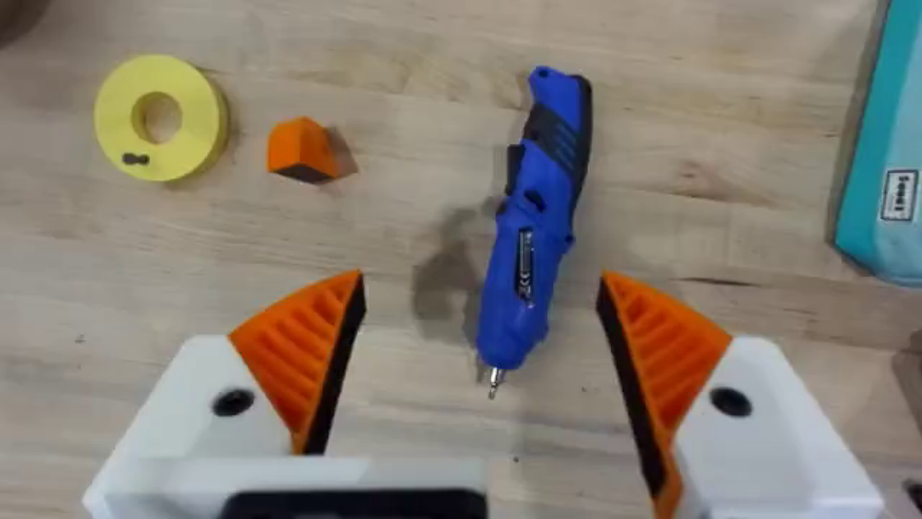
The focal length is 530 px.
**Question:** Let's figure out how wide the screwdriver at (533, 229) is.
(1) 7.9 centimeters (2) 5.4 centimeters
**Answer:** 2

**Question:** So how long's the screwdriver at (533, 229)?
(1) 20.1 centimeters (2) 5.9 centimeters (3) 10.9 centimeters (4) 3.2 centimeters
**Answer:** 1

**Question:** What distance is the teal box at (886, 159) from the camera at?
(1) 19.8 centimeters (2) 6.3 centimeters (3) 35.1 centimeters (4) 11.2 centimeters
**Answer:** 3

